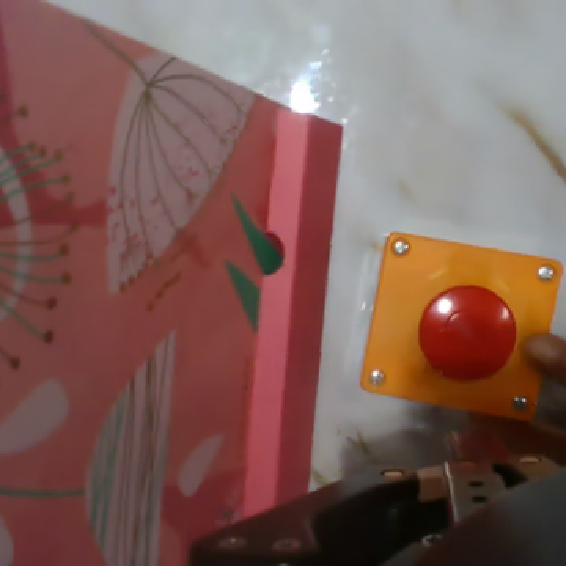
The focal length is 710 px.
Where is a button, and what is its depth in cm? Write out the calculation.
Pixel: (469, 329)
Endpoints: (418, 333), (514, 333)
Apparent size = 514 - 418 = 96 px
Actual size ≈ 4.8 cm
Distance = focal length · actual size / apparent size = 710 · 4.8 / 96 = 35.5 cm
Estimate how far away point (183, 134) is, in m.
0.28
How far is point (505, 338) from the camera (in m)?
0.36
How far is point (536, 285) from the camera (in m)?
0.36
